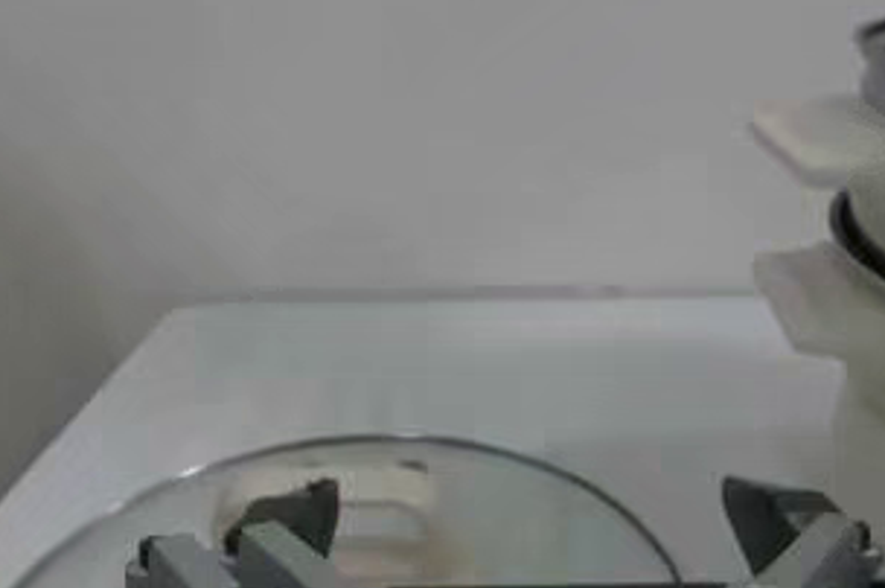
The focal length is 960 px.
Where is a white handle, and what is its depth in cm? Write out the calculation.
Location: (839, 324)
Endpoints: (799, 351), (868, 289)
Apparent size = sqrt((868 - 799)**2 + (351 - 289)**2) = 93 px
Physical size ~ 3.2 cm
Depth = focal length * physical size / apparent size = 960 * 3.2 / 93 = 33.0 cm
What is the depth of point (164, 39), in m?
0.642
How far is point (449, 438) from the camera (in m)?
0.504
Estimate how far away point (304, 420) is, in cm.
53.6
